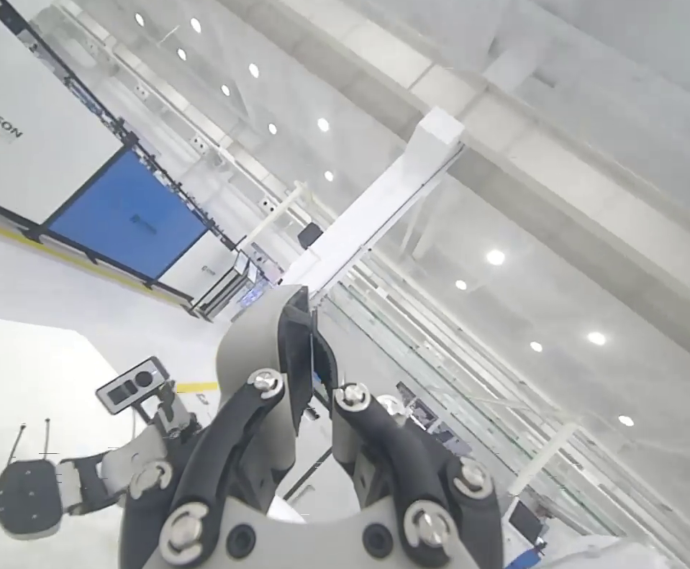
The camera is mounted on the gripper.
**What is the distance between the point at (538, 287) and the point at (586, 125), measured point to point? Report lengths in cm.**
About 166.8 cm

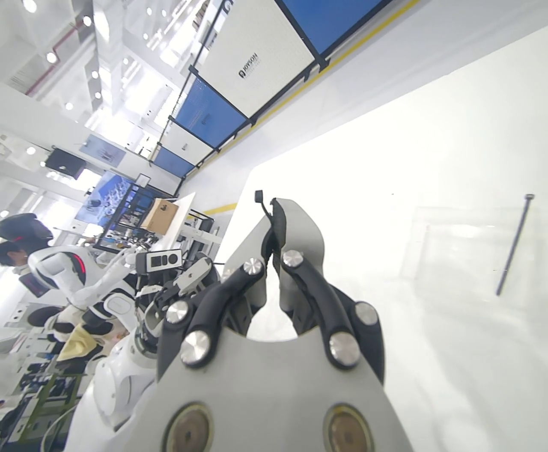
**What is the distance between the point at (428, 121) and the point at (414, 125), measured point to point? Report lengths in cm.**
About 2.0 cm

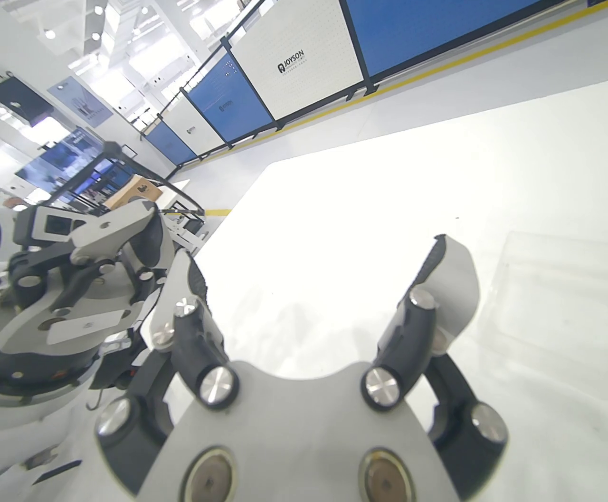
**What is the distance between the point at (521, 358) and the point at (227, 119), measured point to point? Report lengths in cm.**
About 385.6 cm

